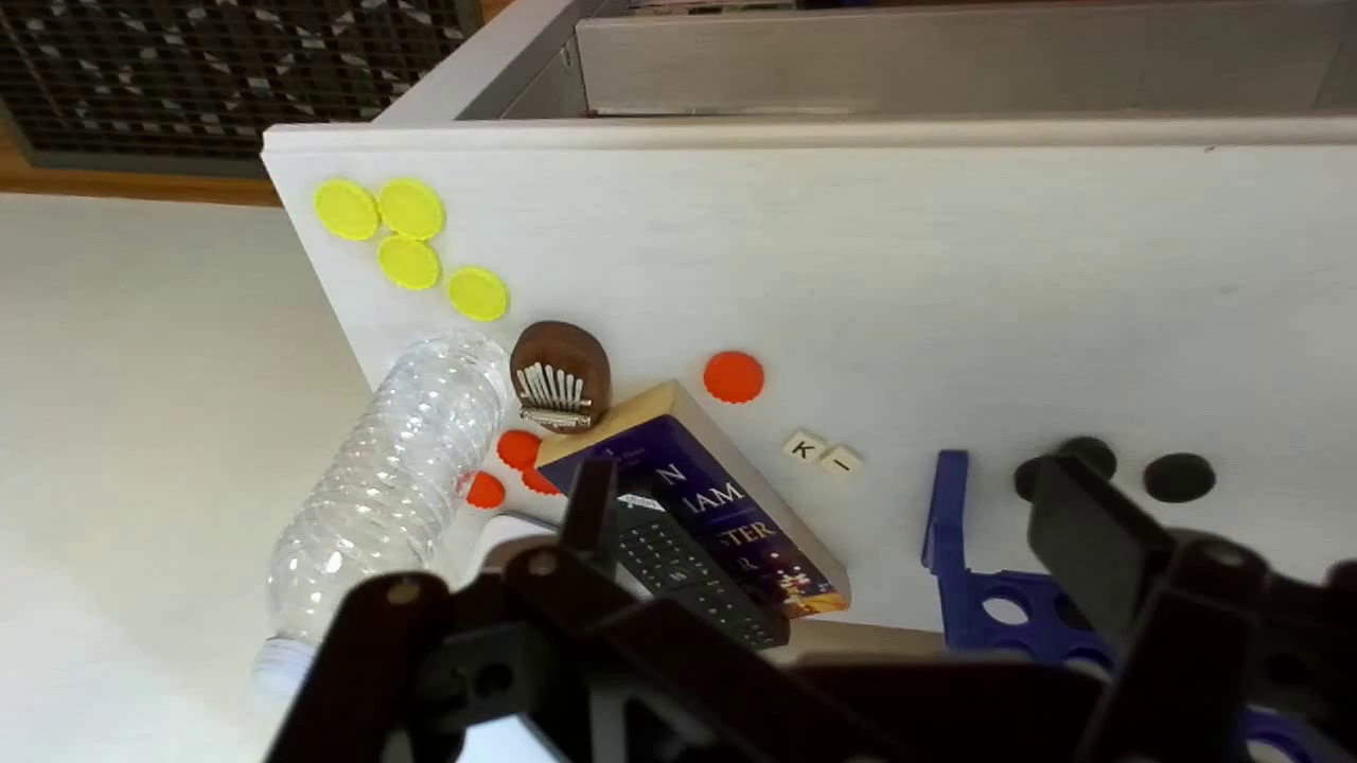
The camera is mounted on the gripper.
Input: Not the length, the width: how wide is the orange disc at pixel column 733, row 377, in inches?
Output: 1.3
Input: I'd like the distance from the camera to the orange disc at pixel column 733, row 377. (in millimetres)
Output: 417
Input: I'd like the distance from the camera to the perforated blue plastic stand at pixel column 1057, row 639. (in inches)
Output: 15.3
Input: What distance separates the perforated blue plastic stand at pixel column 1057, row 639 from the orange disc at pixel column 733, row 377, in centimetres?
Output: 20.9
